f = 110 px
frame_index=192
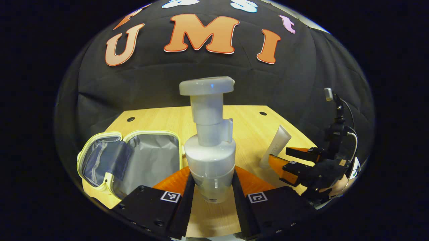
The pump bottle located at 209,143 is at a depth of 88mm.
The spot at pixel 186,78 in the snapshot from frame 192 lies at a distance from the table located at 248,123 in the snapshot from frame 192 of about 450mm.
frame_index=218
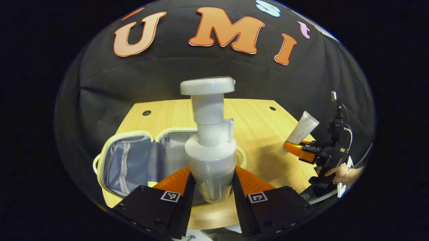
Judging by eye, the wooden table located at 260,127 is 549mm from the camera.
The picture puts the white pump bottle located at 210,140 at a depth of 87mm.
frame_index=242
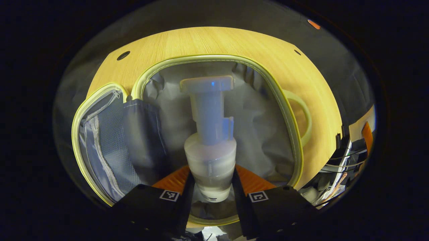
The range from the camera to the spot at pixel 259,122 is 195mm.
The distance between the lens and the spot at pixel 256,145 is 189mm.
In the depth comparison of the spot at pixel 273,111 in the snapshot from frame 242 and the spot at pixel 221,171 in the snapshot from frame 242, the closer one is the spot at pixel 221,171 in the snapshot from frame 242.
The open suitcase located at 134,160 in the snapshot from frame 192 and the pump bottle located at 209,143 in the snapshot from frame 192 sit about 366mm from each other.
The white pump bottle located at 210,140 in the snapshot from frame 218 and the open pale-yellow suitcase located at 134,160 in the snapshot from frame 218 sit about 359mm from each other.
